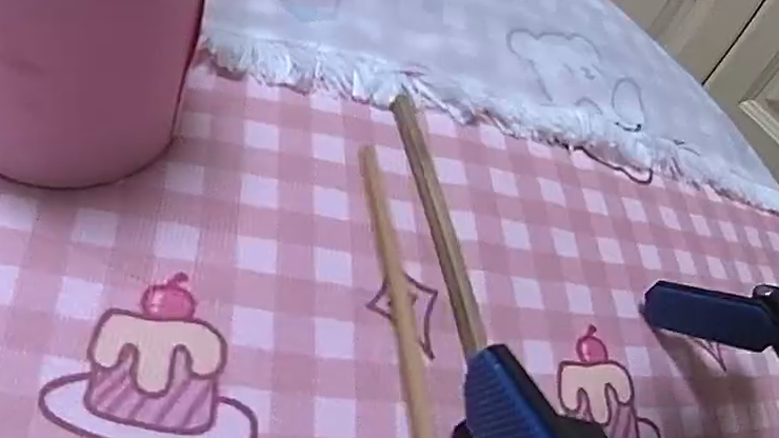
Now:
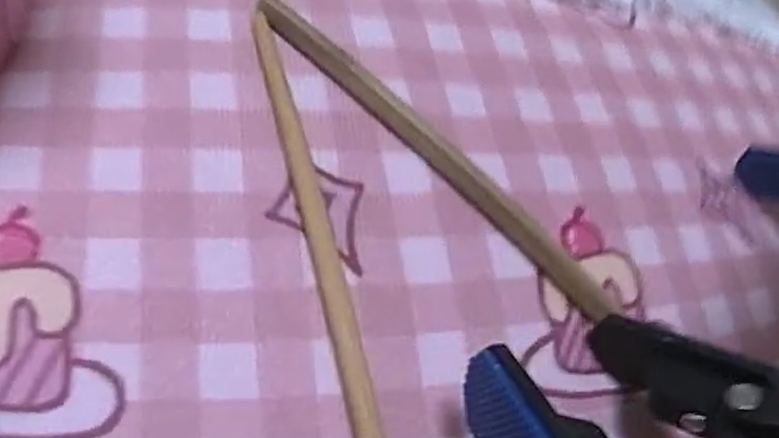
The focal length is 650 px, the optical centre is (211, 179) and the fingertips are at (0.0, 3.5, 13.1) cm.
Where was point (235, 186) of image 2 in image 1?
[345, 281]
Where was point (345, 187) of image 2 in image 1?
[425, 292]
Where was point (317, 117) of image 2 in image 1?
[407, 235]
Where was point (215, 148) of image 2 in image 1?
[331, 248]
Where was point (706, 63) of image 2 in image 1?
[706, 219]
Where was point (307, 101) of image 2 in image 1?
[400, 221]
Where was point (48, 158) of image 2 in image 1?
[203, 237]
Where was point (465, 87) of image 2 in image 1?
[517, 224]
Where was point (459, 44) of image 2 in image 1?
[514, 189]
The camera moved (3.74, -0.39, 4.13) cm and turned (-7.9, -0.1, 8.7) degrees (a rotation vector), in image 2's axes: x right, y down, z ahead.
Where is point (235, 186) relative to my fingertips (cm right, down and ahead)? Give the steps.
Same point in image 1: (345, 281)
Lens distortion: small
Corrected for the turn = (345, 281) rotated by (7.9, 0.1, -8.7) degrees = (352, 170)
Disparity in x = 352 - 235 = 117 px
Pixels from centre = 352 - 211 = 141 px
Depth = (focal length * move right - pixels from centre * move ahead) / disparity = (650 * 3.74 - 141 * 4.13) / 117 = (2431 - 582.33) / 117 = 1848.67 / 117 = 15.8 cm
Right of the camera = (x - centre x) * depth / focal length = (235 - 211) * 15.8 / 650 = 0.6 cm
Down from the camera = (y - centre y) * depth / focal length = (186 - 179) * 15.8 / 650 = 0.2 cm
Offset = (right, down, depth) - fingertips = (0.6, 0.2, 15.8) - (0.0, 3.5, 13.1) = (0.6, -3.3, 2.7) cm
Between the fingers? no
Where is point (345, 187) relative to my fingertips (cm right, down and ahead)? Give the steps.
Same point in image 1: (425, 292)
Lens distortion: too large to triangulate
Estimated depth ≈ 15.5 cm
Right of the camera = (x - centre x) * depth / focal length = (345 - 211) * 15.5 / 650 = 3.2 cm
Down from the camera = (y - centre y) * depth / focal length = (187 - 179) * 15.5 / 650 = 0.2 cm
Offset = (right, down, depth) - fingertips = (3.2, 0.2, 15.5) - (0.0, 3.5, 13.1) = (3.2, -3.3, 2.4) cm
Between the fingers? no
